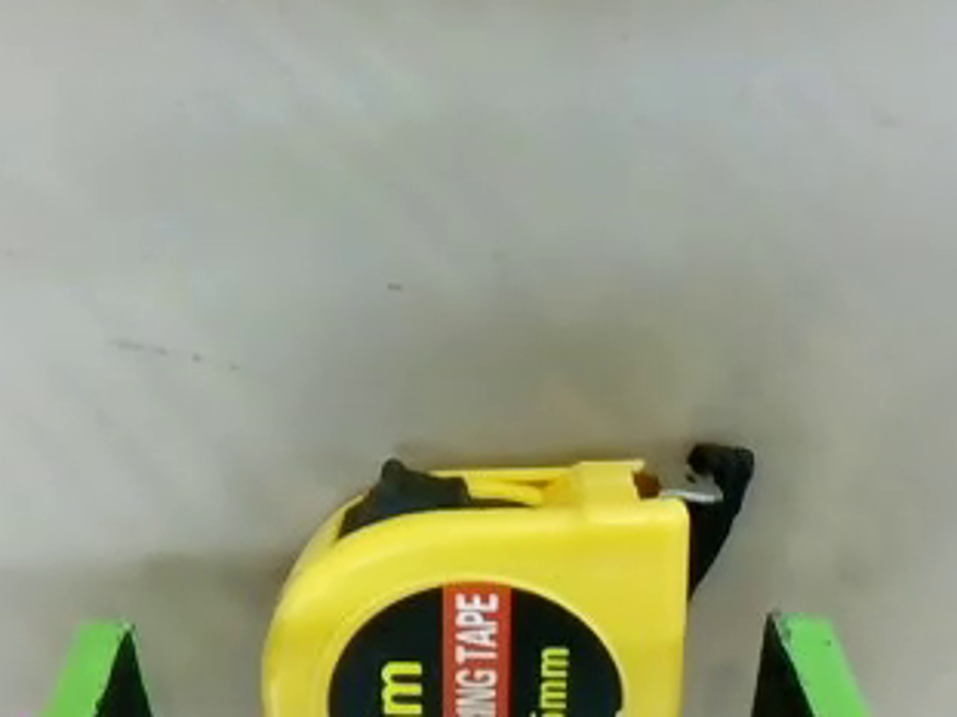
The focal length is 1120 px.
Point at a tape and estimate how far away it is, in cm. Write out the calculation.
Location: (481, 663)
Opposite edges: (264, 671), (682, 655)
Size in the image = √((682 − 264)² + (671 − 655)²) = 418 px
Physical size ≈ 5.6 cm
Depth = focal length × physical size ÷ size in the image = 1120 × 5.6 ÷ 418 = 15.0 cm
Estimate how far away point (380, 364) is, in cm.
15.5
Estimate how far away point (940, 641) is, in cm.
16.6
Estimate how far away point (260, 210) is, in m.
0.15
